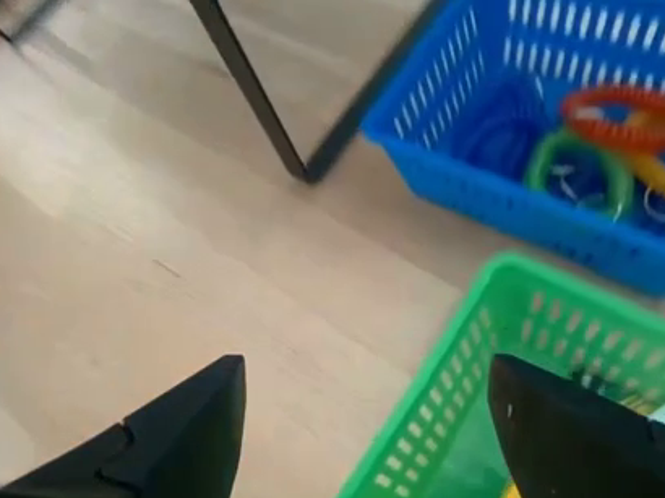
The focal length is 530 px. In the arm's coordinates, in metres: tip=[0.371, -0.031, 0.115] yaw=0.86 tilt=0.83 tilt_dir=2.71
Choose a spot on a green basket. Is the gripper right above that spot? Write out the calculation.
Green basket: pixel (429, 479)
Going straight down, the gripper lands at: (429, 445)
Gap right in the picture ≈ -0.004 m
Gap up in the picture ≈ -0.010 m
Picture right, in the arm's axes = (cos(yaw), sin(yaw)) = (cos(0.86), sin(0.86)) = (0.652, 0.758)
Picture up, in the arm's axes = (-sin(yaw), cos(yaw)) = (-0.758, 0.652)
Move = gap right · picture right + gap up · picture up = -0.004 · (0.652, 0.758) + (-0.010) · (-0.758, 0.652) = (0.005, -0.010) m
Goal = tip + move = (0.371, -0.031) + (0.005, -0.010) = (0.376, -0.041) m
Length of the move = √(0.005² + (-0.010)²) = 0.011 m
Lined up (within 0.02 m)? 0.011 < 0.02, so yes
